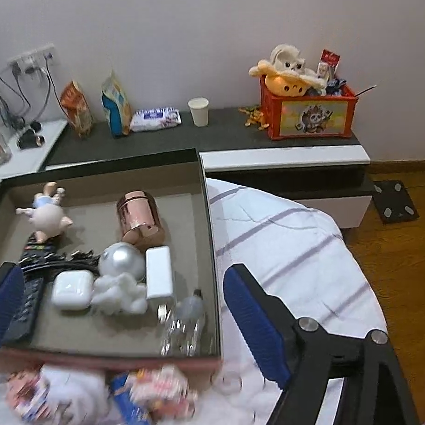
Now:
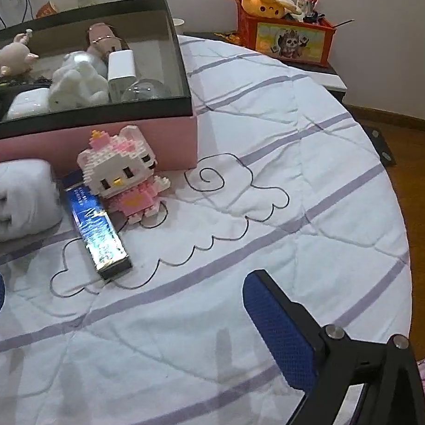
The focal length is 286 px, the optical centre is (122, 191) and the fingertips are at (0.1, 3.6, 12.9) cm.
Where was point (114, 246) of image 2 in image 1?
out of view
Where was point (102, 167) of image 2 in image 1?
[145, 397]
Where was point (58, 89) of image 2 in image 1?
[101, 300]
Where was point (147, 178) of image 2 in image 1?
[181, 400]
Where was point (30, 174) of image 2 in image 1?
[88, 384]
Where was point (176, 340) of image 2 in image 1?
out of view
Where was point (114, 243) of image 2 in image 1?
out of view
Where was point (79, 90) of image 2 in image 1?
[121, 303]
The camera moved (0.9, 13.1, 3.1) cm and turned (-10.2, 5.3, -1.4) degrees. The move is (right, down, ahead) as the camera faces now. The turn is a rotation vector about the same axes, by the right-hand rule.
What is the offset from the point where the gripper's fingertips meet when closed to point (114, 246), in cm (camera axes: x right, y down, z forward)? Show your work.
Match in image 1: out of view, so can't triangulate
Depth ~ 15.7 cm
Right of the camera = (x - centre x) * depth / focal length = (114 - 122) * 15.7 / 286 = -0.4 cm
Down from the camera = (y - centre y) * depth / focal length = (246 - 191) * 15.7 / 286 = 3.0 cm
From the fingertips = (right, down, depth) - fingertips = (-0.4, 3.0, 15.7) - (0.1, 3.6, 12.9) = (-0.5, -0.6, 2.8) cm
Is that point where the fingertips would close? no
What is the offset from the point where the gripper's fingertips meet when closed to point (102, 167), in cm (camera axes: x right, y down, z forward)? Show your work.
Match in image 1: (145, 397)
Lens distortion: too large to triangulate
Depth ~ 16.1 cm
Right of the camera = (x - centre x) * depth / focal length = (102 - 122) * 16.1 / 286 = -1.1 cm
Down from the camera = (y - centre y) * depth / focal length = (167 - 191) * 16.1 / 286 = -1.4 cm
From the fingertips = (right, down, depth) - fingertips = (-1.1, -1.4, 16.1) - (0.1, 3.6, 12.9) = (-1.2, -5.0, 3.2) cm
Is that point where the fingertips would close? no
